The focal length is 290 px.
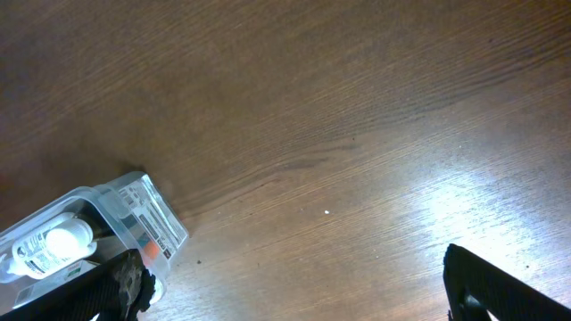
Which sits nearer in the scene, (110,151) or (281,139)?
(281,139)

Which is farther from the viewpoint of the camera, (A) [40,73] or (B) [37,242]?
(B) [37,242]

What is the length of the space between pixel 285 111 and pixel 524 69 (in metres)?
0.241

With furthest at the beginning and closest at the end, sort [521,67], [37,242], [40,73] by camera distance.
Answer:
[37,242]
[40,73]
[521,67]

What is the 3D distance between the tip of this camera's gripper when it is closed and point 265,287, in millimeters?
320

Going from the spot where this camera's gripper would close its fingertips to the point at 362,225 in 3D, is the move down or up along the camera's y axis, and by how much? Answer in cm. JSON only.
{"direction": "down", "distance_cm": 4.4}

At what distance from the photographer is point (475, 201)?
1.068 ft

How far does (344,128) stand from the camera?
1.039ft

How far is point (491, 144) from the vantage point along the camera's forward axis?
30.7 cm

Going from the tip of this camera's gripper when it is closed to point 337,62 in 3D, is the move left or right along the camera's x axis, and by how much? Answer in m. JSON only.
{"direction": "right", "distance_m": 0.057}

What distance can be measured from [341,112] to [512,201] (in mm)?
217

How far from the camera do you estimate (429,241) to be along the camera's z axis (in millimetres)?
343

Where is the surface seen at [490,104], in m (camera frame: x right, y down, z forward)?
(0.214, -0.056, 0.296)

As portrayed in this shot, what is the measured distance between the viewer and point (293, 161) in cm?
33.2

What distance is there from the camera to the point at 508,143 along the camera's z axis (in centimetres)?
30.5

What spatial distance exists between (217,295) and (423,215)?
0.287 metres

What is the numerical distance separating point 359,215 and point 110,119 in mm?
316

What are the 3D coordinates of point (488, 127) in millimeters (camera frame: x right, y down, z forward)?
(217, -34, 302)

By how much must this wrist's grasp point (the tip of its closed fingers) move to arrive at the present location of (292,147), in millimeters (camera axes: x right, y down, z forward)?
(11, -48, 233)

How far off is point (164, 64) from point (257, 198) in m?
0.183

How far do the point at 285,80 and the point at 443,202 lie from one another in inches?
8.92

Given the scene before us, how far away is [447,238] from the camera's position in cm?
34.1

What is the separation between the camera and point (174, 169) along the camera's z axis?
1.145 ft

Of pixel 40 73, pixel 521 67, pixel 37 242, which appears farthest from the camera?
pixel 37 242

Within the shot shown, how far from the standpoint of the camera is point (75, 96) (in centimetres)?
33.5

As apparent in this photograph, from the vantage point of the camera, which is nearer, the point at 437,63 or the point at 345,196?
the point at 437,63

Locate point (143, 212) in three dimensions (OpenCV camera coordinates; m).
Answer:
(-0.148, 0.056, 0.305)
